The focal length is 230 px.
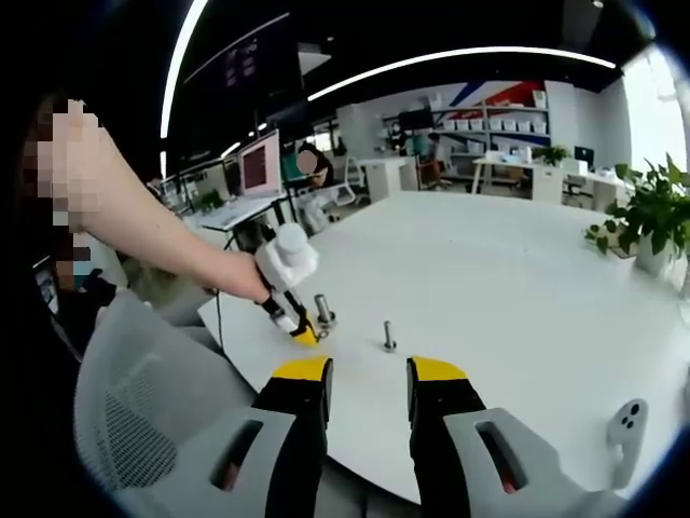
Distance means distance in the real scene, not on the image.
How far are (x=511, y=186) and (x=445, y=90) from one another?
8.837 ft

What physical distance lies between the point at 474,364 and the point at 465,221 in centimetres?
58.3

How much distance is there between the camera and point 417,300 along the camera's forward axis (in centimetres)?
43.0

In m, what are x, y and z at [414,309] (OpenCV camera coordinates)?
(0.101, 0.094, 0.411)

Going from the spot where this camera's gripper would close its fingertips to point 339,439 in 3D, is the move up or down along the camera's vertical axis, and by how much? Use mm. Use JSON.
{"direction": "down", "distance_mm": 166}

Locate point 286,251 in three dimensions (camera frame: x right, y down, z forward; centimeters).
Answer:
(-8.9, -0.8, 26.5)

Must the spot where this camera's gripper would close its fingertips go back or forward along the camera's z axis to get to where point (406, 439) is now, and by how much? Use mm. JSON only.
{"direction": "forward", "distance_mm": 72}

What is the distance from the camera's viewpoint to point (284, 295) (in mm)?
314

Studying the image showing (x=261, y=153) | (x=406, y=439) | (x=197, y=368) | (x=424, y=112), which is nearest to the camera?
(x=406, y=439)

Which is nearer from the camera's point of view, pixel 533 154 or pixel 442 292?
pixel 442 292

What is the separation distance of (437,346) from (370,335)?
0.376ft

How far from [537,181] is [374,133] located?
419.7 centimetres

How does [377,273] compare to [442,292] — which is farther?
[377,273]

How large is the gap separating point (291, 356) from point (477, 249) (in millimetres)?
510

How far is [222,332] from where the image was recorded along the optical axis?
0.426 metres

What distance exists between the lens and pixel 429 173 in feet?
13.260

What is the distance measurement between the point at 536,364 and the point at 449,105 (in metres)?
5.628

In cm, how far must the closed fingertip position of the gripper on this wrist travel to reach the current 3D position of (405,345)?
23.3

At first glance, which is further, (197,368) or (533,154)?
(533,154)

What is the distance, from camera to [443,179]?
432.9 cm

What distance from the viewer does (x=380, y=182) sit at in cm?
344.8

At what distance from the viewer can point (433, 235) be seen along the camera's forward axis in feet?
2.228

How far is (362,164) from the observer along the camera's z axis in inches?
140.90

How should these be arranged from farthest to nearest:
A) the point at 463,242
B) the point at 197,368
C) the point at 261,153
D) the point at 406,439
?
1. the point at 261,153
2. the point at 463,242
3. the point at 197,368
4. the point at 406,439

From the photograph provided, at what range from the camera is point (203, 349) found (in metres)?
0.329

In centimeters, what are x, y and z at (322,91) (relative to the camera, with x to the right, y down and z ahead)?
(-83.7, -371.9, 403.3)

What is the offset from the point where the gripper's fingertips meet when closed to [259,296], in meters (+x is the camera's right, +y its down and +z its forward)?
(-0.144, -0.006, 0.149)
